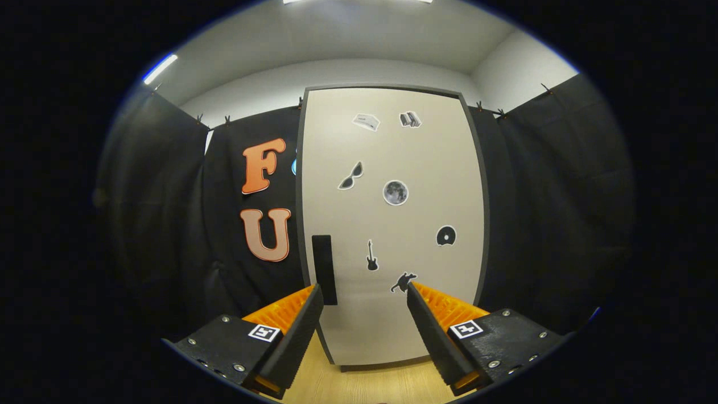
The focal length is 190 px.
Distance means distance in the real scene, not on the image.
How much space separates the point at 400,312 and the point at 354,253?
0.178 m

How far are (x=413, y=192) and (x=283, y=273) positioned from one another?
0.870 meters

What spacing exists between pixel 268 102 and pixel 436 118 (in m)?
1.280

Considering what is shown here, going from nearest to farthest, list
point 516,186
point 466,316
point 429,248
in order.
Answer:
point 466,316
point 429,248
point 516,186

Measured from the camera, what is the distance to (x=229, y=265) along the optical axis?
2.867ft

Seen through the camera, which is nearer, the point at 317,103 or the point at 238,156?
the point at 317,103

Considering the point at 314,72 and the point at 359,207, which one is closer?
the point at 359,207

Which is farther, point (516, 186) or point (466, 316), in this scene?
point (516, 186)

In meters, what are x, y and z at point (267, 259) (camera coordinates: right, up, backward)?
(-0.498, -0.350, -0.873)

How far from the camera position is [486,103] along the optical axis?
1.220m

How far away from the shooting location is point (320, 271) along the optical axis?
1.042ft

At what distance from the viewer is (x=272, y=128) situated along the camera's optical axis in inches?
36.20

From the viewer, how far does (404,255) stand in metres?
0.319

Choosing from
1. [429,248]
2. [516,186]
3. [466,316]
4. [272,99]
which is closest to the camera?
[466,316]

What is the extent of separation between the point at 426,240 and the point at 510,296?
1.045 metres

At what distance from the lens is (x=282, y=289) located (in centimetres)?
86.5

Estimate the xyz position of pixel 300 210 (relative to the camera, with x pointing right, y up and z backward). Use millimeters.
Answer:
(-107, -18, -331)

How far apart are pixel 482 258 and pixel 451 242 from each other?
0.094 m

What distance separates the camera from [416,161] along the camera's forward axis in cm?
33.0

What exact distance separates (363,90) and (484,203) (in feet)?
1.243

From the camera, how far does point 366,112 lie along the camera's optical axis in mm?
341

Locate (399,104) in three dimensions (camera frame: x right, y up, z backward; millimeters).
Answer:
(83, 240, -340)

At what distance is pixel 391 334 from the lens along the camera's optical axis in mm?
312
